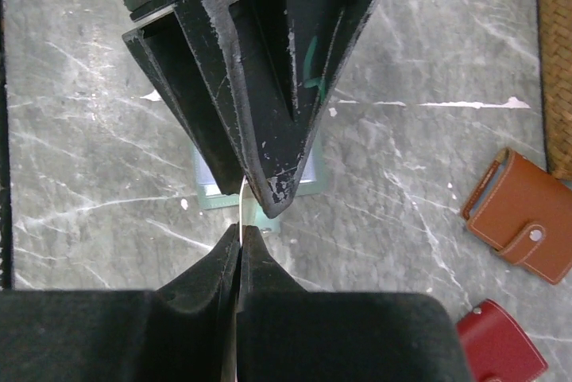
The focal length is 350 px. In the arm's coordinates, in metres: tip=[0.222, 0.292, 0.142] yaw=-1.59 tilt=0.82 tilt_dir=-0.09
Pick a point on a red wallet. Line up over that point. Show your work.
Red wallet: pixel (506, 360)
Going straight down, the gripper lands at: (237, 204)
Error right in the picture ~ 0.229 m
Error up in the picture ~ -0.134 m
Picture right, in the arm's axes = (cos(yaw), sin(yaw)) = (cos(-1.59), sin(-1.59)) = (-0.019, -1.000)
Picture up, in the arm's axes = (-sin(yaw), cos(yaw)) = (1.000, -0.019)
Move = error right * picture right + error up * picture up = 0.229 * (-0.019, -1.000) + (-0.134) * (1.000, -0.019) = (-0.138, -0.226) m
Target = tip + move = (0.222, 0.292) + (-0.138, -0.226) = (0.084, 0.066) m
Length of the move = sqrt((-0.138)**2 + (-0.226)**2) = 0.265 m
Lined up before the move (within 0.02 m)? 0.265 >= 0.02, so no
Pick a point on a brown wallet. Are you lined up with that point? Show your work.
Brown wallet: pixel (524, 212)
Going straight down, the gripper lands at: (237, 204)
Error right in the picture ~ 0.240 m
Error up in the picture ~ -0.007 m
Picture right, in the arm's axes = (cos(yaw), sin(yaw)) = (cos(-1.59), sin(-1.59)) = (-0.019, -1.000)
Picture up, in the arm's axes = (-sin(yaw), cos(yaw)) = (1.000, -0.019)
Move = error right * picture right + error up * picture up = 0.240 * (-0.019, -1.000) + (-0.007) * (1.000, -0.019) = (-0.012, -0.240) m
Target = tip + move = (0.222, 0.292) + (-0.012, -0.240) = (0.210, 0.052) m
Length of the move = sqrt((-0.012)**2 + (-0.240)**2) = 0.240 m
Lined up (within 0.02 m)? 0.240 >= 0.02, so no
